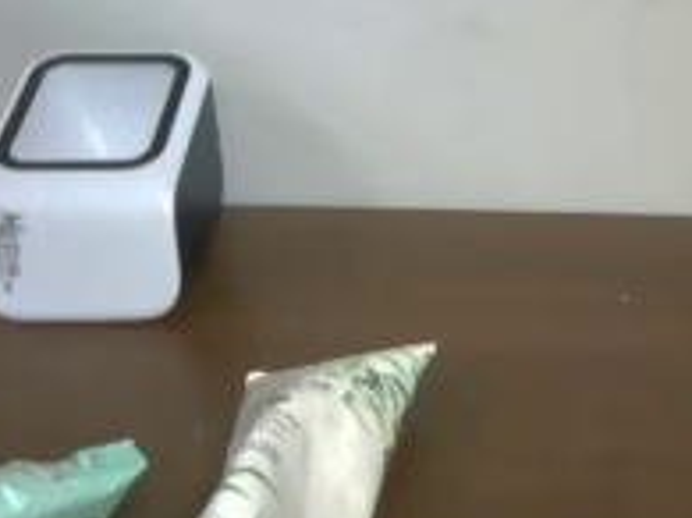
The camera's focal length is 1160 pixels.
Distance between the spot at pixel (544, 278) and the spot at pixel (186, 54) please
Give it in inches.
9 inches
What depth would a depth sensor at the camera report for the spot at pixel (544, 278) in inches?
22 inches
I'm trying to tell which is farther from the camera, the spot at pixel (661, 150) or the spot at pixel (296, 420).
the spot at pixel (661, 150)
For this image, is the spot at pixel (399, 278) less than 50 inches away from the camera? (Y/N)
Y
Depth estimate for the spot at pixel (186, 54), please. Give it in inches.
25 inches
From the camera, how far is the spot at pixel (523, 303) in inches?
21 inches
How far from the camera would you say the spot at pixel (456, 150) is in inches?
25 inches
